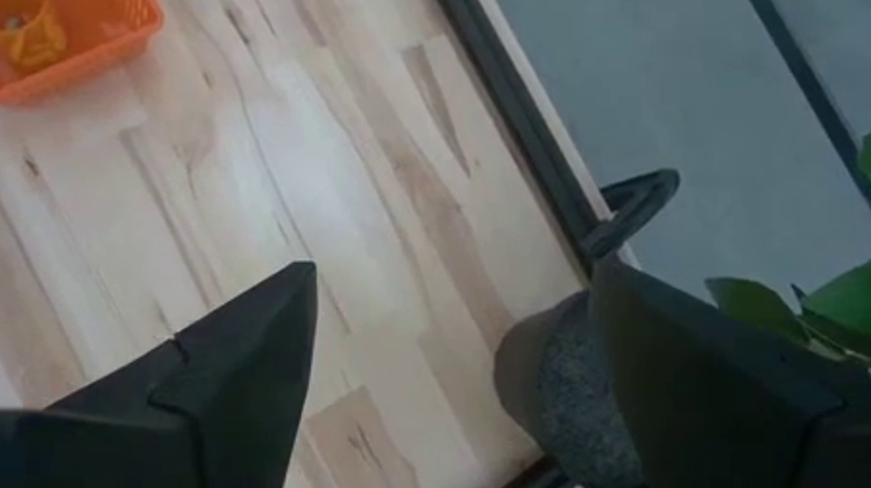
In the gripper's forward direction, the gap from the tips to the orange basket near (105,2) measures 32.0 cm.
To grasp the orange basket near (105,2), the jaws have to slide left.
